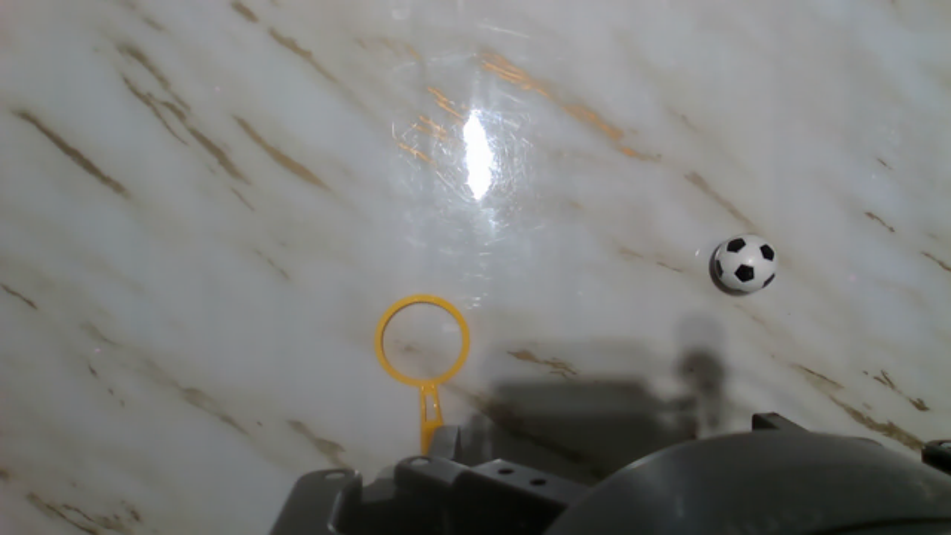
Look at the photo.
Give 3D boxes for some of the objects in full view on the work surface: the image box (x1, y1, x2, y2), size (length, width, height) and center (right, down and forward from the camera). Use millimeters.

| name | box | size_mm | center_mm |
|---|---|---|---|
| small soccer ball | [713, 235, 777, 293] | [33, 32, 34] | [160, -2, 408] |

